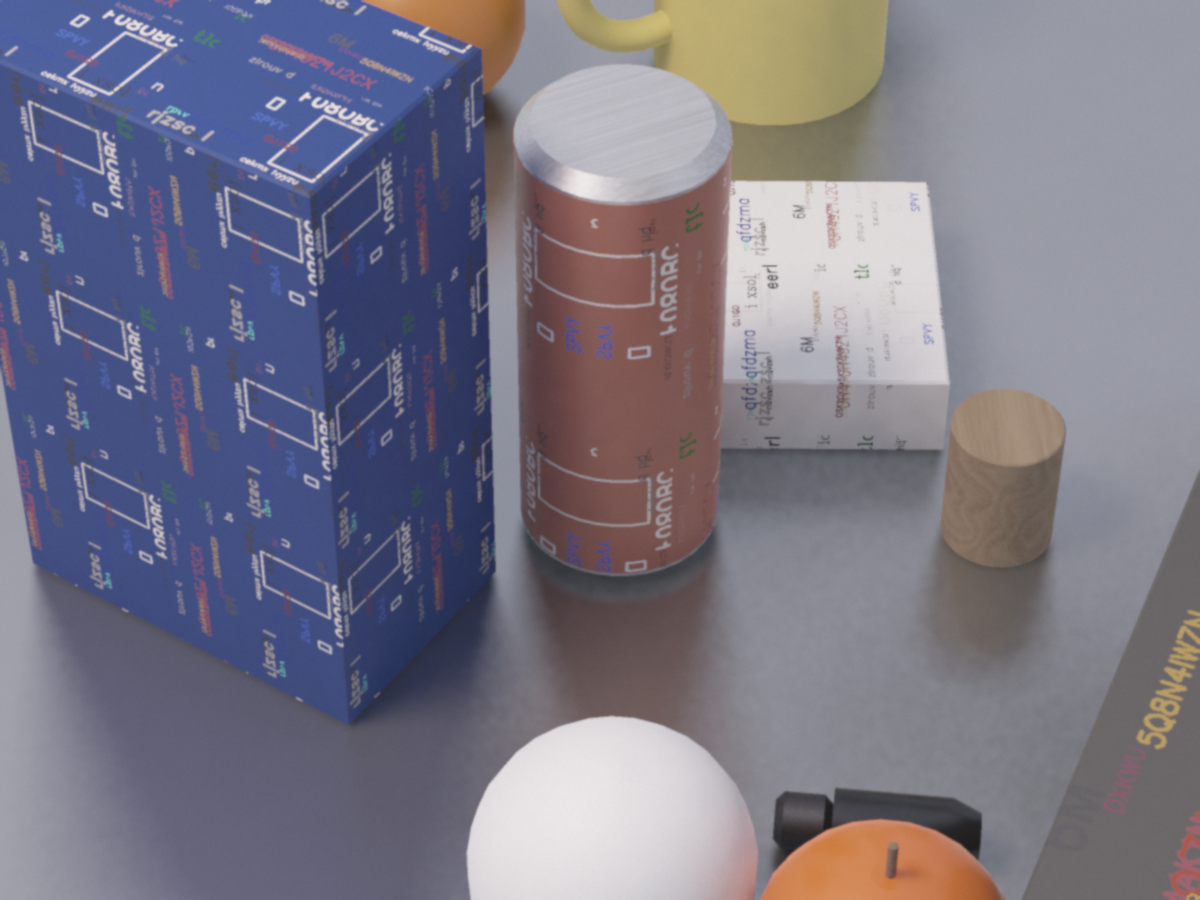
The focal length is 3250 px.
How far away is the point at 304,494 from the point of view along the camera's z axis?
772 mm

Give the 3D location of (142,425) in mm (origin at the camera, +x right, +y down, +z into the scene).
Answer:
(-112, -6, 794)

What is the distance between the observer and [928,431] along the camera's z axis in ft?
2.922

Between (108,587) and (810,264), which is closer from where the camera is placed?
(108,587)

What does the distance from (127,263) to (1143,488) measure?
0.962 feet

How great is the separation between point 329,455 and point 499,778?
85 mm

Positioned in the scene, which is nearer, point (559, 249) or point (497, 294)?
point (559, 249)

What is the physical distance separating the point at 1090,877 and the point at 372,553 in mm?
213

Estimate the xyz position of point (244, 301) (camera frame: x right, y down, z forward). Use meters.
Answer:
(-0.081, -0.034, 0.740)

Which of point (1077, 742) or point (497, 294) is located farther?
point (497, 294)

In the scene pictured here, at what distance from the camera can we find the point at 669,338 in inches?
31.56

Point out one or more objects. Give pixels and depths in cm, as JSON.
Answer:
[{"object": "box", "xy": [833, 318], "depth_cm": 89.7}]

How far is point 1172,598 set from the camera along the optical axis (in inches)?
28.37

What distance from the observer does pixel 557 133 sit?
2.563 feet

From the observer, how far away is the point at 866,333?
89.3 centimetres

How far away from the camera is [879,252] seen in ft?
3.012

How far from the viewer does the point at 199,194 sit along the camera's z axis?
72.6 cm

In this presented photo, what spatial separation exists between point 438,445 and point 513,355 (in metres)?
0.125
